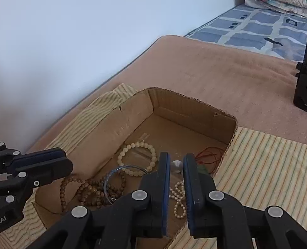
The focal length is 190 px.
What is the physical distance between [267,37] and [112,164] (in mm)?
615

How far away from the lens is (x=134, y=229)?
67mm

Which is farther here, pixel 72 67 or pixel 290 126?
pixel 72 67

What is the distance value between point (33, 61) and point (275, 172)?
1.582 feet

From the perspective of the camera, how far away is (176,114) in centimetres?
31.6

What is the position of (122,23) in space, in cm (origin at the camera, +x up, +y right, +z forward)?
(26.7, -9.0, 45.8)

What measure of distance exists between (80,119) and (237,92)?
32.9 cm

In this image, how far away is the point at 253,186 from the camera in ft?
0.741

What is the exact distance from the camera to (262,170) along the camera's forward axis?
0.779 feet

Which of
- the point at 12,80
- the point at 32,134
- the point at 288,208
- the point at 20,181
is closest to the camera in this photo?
the point at 20,181

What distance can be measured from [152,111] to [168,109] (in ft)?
0.123

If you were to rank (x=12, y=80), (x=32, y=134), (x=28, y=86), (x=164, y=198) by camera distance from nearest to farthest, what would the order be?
(x=164, y=198) → (x=12, y=80) → (x=28, y=86) → (x=32, y=134)

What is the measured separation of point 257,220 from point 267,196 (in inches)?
7.40

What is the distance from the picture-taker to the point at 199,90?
38.6cm

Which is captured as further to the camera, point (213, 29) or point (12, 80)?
point (213, 29)

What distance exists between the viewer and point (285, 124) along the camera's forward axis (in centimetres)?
27.8

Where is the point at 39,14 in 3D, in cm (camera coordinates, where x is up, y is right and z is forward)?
(21.6, -24.2, 29.6)

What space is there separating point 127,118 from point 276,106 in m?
0.274

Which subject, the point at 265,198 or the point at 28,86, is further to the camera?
the point at 28,86

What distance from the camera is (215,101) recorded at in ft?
1.164

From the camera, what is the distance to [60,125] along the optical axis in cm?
40.2

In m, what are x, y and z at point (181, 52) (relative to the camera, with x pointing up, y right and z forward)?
(0.198, 0.075, 0.505)

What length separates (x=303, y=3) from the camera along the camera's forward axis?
1.955 ft
